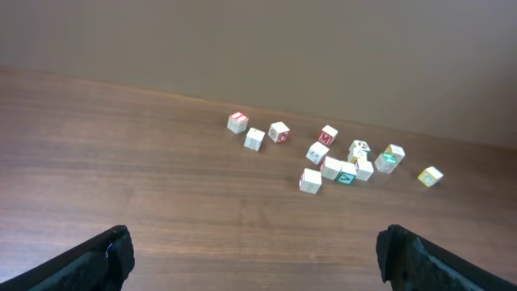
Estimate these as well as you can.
Compared to 0.7 inches, is the pale wooden cube @ (309, 186) wider? (yes/no)

yes

Determine whether the pale wooden cube @ (309, 186) or the yellow-printed cube @ (430, 177) is closer to the camera.

the pale wooden cube

